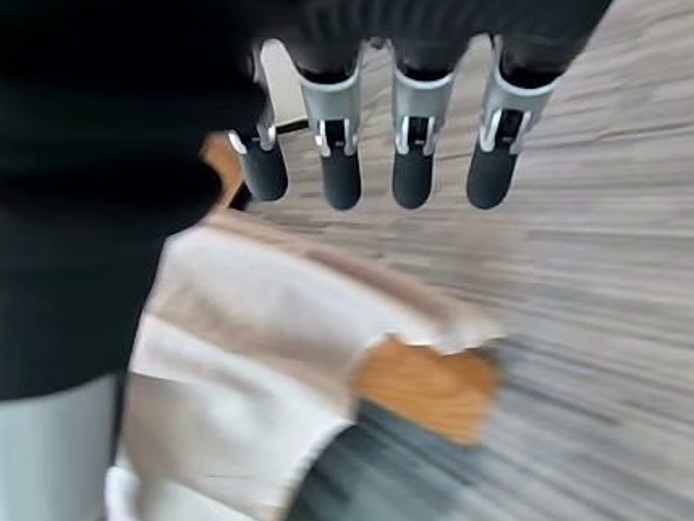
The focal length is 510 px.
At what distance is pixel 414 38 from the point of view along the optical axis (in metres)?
0.083

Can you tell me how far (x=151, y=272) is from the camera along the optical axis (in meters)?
0.071

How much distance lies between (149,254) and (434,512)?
728mm

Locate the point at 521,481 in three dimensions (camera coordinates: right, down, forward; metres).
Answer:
(0.219, 0.277, 0.628)

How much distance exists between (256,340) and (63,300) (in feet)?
1.543

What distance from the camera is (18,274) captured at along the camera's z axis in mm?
58

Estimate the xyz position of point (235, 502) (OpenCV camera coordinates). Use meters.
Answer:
(-0.117, 0.254, 0.528)

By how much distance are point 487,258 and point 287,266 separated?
1.361 feet

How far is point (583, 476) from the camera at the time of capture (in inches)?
22.87

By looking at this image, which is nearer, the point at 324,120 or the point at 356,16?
the point at 356,16

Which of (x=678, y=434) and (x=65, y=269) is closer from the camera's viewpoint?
(x=65, y=269)

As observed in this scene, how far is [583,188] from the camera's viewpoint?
75.5cm

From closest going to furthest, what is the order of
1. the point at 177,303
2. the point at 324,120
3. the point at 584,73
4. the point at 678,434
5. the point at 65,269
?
1. the point at 65,269
2. the point at 324,120
3. the point at 177,303
4. the point at 678,434
5. the point at 584,73

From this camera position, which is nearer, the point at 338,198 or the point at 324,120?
the point at 324,120

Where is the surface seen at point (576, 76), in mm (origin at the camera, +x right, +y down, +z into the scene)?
(382, -304, 860)

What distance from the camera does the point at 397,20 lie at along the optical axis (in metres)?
0.078

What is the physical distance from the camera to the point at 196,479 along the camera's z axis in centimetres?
51.1

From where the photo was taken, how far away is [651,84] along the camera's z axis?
75.0 cm

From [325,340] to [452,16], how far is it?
506mm

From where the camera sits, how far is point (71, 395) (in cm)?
7.3

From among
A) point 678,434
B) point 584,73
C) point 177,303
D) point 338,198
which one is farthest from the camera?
point 584,73

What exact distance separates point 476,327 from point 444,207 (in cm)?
33.7

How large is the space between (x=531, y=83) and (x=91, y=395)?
0.363ft
